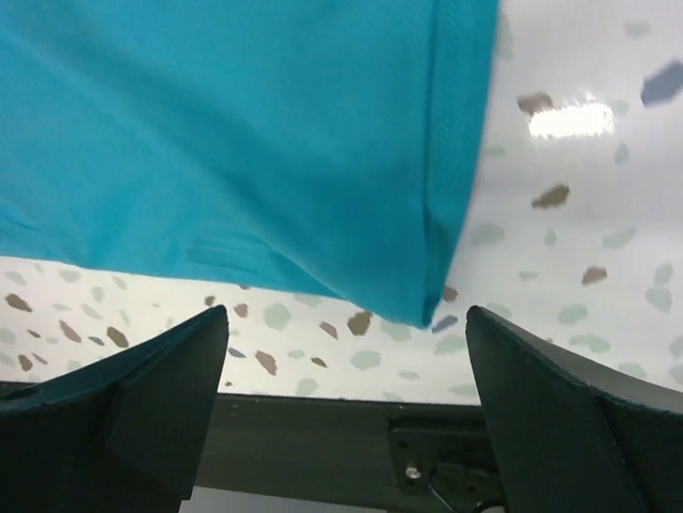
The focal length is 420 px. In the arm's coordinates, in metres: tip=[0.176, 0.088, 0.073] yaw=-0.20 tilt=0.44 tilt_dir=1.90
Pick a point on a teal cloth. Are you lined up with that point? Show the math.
Teal cloth: pixel (285, 144)
Spot straight below the gripper: (376, 240)
Offset right in the picture ≈ -0.042 m
Offset up in the picture ≈ 0.043 m
Picture right, in the arm's axes = (cos(yaw), sin(yaw)) = (cos(-0.20), sin(-0.20)) = (0.980, -0.199)
Picture up, in the arm's axes = (-sin(yaw), cos(yaw)) = (0.199, 0.980)
Move = offset right * picture right + offset up * picture up = -0.042 * (0.980, -0.199) + 0.043 * (0.199, 0.980) = (-0.033, 0.050) m
New position = tip + move = (0.176, 0.088) + (-0.033, 0.050) = (0.143, 0.138) m
Length of the move = sqrt((-0.033)^2 + 0.050^2) = 0.060 m
Lined up (within 0.02 m)? 0.060 >= 0.02, so no
